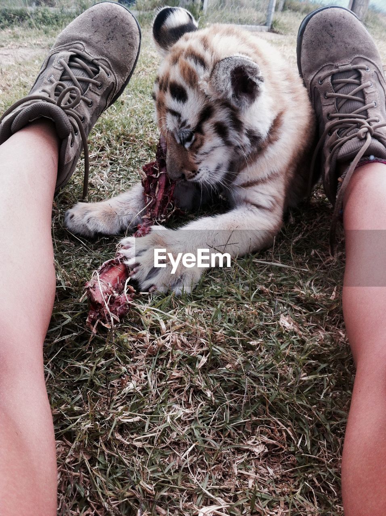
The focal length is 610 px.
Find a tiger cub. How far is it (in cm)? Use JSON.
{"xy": [214, 147], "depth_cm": 74.6}
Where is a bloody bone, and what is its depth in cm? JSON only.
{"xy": [114, 270], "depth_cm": 66.9}
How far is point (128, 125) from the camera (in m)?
0.955
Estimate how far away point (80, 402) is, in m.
0.570
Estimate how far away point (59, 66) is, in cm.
81.4
